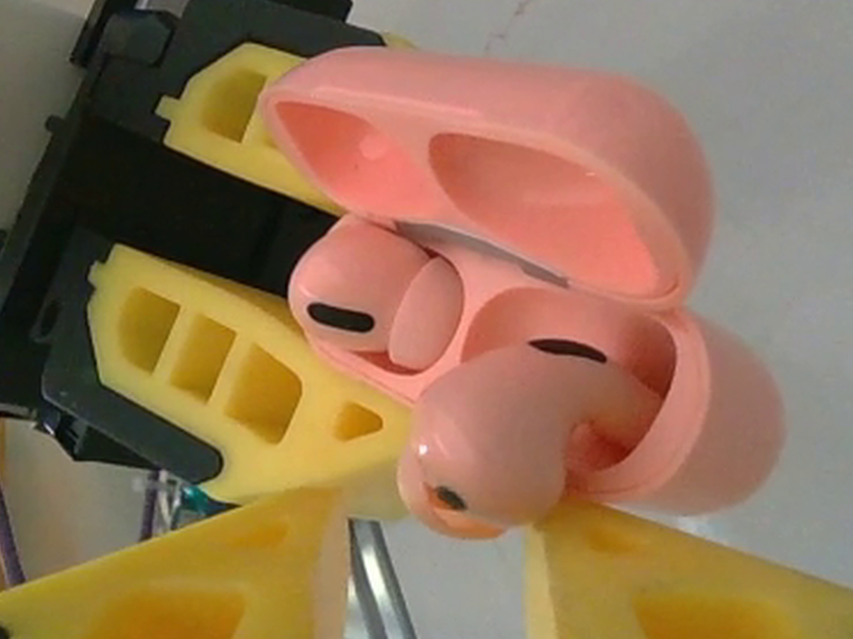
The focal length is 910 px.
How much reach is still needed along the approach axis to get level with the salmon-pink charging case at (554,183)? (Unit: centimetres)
About 0.9 centimetres along the axis.
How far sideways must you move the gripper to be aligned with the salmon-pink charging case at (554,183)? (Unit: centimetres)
Estimate: 1.1 centimetres to the right.
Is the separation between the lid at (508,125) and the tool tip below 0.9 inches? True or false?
False
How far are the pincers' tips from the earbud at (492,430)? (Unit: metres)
The gap is 0.021 metres.
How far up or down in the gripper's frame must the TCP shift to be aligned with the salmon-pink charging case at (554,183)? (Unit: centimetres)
It's 3.6 centimetres up in the gripper's frame.
